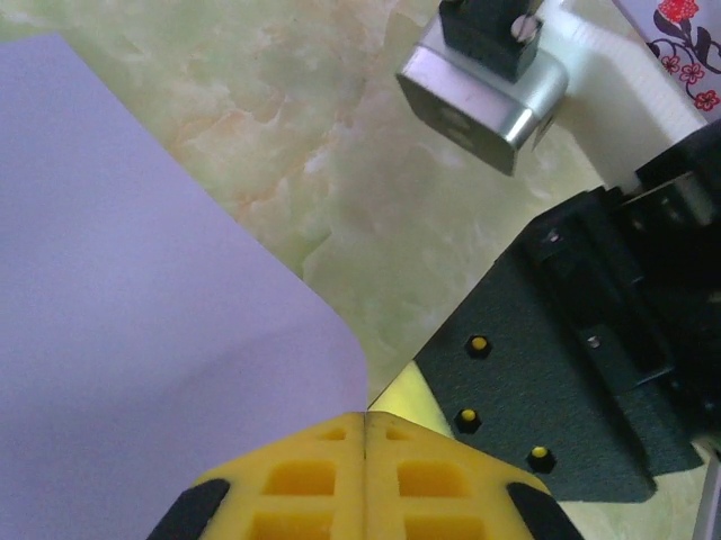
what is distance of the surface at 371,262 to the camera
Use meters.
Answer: 0.180 meters
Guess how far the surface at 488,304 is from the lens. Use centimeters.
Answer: 10.0 centimeters
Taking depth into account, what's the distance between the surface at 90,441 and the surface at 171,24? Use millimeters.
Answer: 156 millimeters
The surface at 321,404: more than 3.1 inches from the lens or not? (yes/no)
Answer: yes
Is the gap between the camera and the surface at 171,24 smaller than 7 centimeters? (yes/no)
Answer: no
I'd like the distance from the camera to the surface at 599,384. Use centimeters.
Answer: 9.7 centimeters
